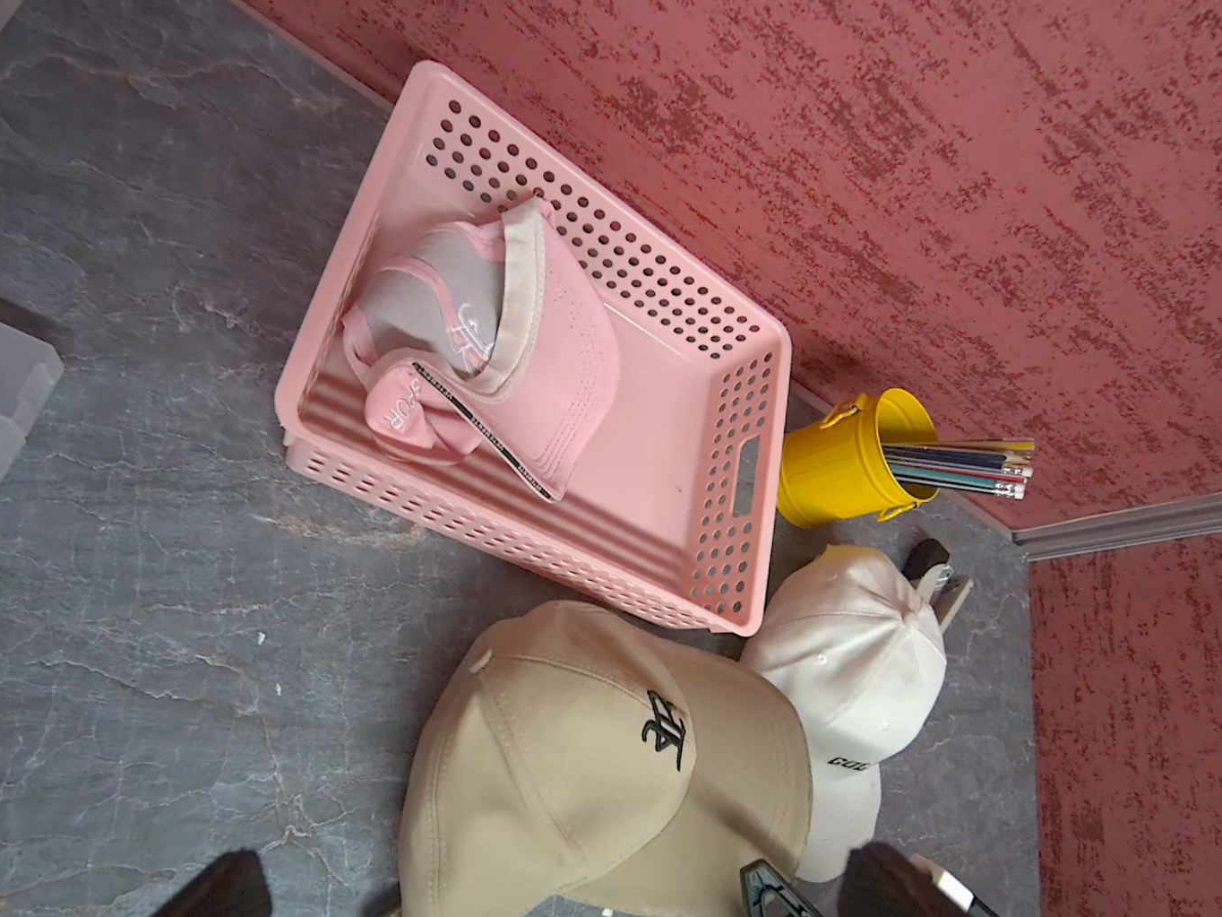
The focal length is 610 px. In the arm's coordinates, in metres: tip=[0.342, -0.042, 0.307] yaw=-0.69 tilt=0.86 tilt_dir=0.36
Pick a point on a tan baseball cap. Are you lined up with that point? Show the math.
Tan baseball cap: pixel (565, 773)
Spot straight below the gripper: (294, 749)
Gap right in the image ≈ 0.122 m
Gap up in the image ≈ -0.010 m
Image right, in the arm's axes = (cos(yaw), sin(yaw)) = (cos(-0.69), sin(-0.69)) = (0.771, -0.637)
Image up, in the arm's axes = (-sin(yaw), cos(yaw)) = (0.637, 0.771)
Move = gap right × image right + gap up × image up = 0.122 × (0.771, -0.637) + (-0.010) × (0.637, 0.771) = (0.088, -0.085) m
Goal = tip + move = (0.342, -0.042) + (0.088, -0.085) = (0.430, -0.127) m
Length of the move = √(0.088² + (-0.085)²) = 0.122 m
Lined up (within 0.02 m)? 0.122 ≥ 0.02, so no
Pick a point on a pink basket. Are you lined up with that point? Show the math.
Pink basket: pixel (752, 439)
Spot straight below the gripper: (294, 749)
Gap right in the image ≈ 0.319 m
Gap up in the image ≈ 0.218 m
Image right, in the arm's axes = (cos(yaw), sin(yaw)) = (cos(-0.69), sin(-0.69)) = (0.771, -0.637)
Image up, in the arm's axes = (-sin(yaw), cos(yaw)) = (0.637, 0.771)
Move = gap right × image right + gap up × image up = 0.319 × (0.771, -0.637) + 0.218 × (0.637, 0.771) = (0.385, -0.035) m
Goal = tip + move = (0.342, -0.042) + (0.385, -0.035) = (0.727, -0.077) m
Length of the move = √(0.385² + (-0.035)²) = 0.387 m
Lined up (within 0.02 m)? 0.387 ≥ 0.02, so no
